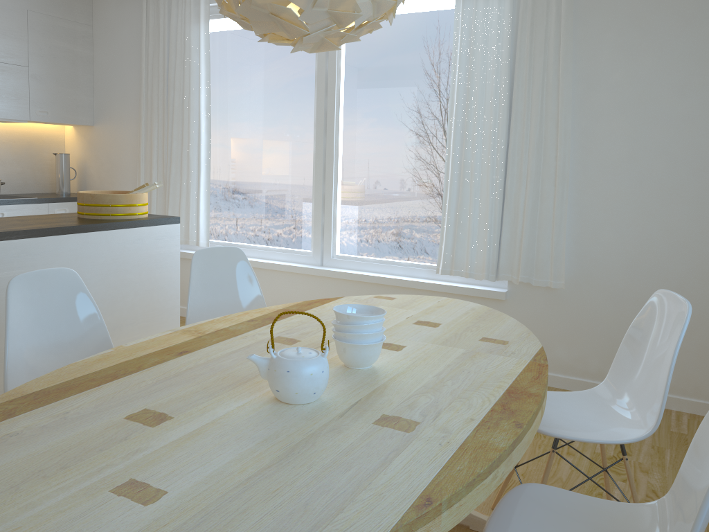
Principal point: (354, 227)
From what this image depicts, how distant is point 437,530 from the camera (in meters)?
1.03

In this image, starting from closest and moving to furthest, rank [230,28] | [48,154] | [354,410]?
[354,410], [230,28], [48,154]

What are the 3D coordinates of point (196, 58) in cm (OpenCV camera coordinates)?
(-121, -129, 470)

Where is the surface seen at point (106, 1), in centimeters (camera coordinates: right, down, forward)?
(-209, -191, 518)

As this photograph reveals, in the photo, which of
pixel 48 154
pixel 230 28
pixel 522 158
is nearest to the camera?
pixel 522 158

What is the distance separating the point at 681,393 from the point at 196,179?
359 cm

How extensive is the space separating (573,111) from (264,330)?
235 cm

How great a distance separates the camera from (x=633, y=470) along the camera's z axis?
2662 mm

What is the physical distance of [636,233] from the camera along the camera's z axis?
11.1 ft

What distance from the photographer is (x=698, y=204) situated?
127 inches

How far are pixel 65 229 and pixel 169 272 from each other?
74 centimetres

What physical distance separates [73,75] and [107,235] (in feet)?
8.66

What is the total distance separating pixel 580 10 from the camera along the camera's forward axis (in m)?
3.43

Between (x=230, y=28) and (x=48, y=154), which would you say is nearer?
(x=230, y=28)

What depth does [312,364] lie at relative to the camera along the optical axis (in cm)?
141

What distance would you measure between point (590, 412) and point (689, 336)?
1522 millimetres

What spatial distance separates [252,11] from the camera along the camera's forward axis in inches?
59.0

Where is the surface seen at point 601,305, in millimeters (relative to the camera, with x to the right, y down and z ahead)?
(1410, 444, 3500)

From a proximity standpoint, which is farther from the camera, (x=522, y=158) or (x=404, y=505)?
(x=522, y=158)

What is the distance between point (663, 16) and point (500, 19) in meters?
0.86

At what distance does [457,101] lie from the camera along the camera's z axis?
3726mm

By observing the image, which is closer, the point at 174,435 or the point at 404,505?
the point at 404,505

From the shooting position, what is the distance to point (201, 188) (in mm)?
4736
